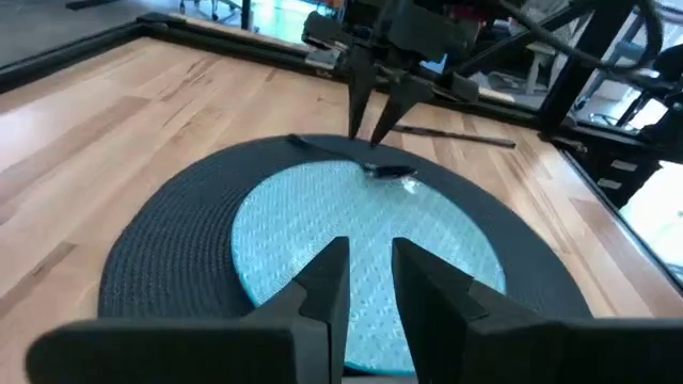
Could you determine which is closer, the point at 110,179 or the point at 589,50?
the point at 110,179

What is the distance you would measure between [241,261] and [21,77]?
394mm

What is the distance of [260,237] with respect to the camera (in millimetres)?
255

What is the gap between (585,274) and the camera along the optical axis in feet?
1.101

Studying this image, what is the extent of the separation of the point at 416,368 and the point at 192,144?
0.353 m

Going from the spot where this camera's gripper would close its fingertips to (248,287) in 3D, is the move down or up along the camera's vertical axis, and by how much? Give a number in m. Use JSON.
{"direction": "down", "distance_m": 0.039}

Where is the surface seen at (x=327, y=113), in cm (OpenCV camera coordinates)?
(-2.5, -12.1, 50.9)

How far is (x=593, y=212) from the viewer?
0.437 metres

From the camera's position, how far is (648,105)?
246.9 centimetres

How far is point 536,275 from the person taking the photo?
312mm

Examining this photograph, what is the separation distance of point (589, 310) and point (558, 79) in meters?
0.444

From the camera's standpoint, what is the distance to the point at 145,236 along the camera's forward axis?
26.1 cm

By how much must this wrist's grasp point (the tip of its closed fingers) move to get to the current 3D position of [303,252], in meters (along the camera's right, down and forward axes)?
(-0.040, 0.022, 0.143)

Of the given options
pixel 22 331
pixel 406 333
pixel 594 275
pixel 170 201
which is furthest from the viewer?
pixel 594 275

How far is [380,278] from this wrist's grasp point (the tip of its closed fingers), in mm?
143

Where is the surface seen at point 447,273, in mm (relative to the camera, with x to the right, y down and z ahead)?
(24, 18, 79)

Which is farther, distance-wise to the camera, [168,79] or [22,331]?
[168,79]

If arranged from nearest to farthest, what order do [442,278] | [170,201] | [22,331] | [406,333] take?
[442,278]
[406,333]
[22,331]
[170,201]

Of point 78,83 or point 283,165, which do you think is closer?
point 283,165

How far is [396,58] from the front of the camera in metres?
0.317

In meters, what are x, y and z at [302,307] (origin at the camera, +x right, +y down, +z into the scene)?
(-0.008, 0.020, 0.063)

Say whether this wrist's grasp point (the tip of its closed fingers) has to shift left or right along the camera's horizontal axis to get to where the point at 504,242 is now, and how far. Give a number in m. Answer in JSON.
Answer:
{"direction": "right", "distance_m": 0.148}

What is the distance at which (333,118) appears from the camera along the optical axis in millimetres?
497

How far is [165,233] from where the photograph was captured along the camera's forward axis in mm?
266

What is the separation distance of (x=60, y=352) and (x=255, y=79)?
22.30 inches

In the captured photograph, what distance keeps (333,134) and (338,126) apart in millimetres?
40

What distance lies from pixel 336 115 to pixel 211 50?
0.281 meters
